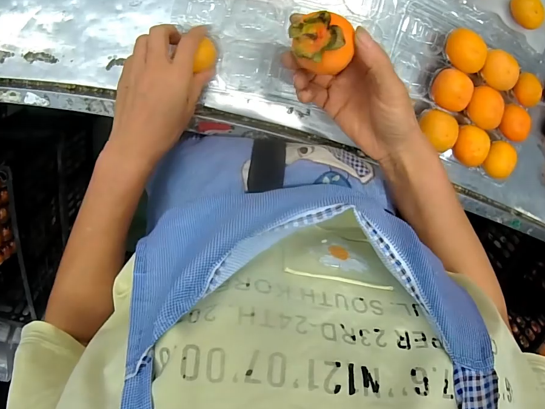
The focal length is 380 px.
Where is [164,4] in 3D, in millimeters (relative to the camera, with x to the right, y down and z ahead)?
(-115, -223, 356)

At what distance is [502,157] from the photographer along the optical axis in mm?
404

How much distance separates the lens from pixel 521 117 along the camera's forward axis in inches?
15.45

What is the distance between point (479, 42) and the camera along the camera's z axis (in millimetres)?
353

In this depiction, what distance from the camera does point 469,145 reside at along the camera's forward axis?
0.40 meters

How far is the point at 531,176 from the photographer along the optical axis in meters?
0.47

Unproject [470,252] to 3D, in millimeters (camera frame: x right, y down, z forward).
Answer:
(184, 39, 310)

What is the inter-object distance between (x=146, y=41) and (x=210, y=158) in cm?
13.1

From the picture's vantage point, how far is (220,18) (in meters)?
0.37

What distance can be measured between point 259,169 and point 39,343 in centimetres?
23.0

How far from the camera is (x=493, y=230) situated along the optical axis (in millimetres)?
1144

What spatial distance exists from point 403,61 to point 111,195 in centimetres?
33.9

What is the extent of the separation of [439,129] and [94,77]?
393mm

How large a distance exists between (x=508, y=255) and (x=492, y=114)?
0.89 metres

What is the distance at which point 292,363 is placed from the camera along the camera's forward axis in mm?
149

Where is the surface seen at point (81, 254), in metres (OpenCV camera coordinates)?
(-0.168, 0.039, 0.297)

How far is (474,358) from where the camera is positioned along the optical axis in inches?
6.37
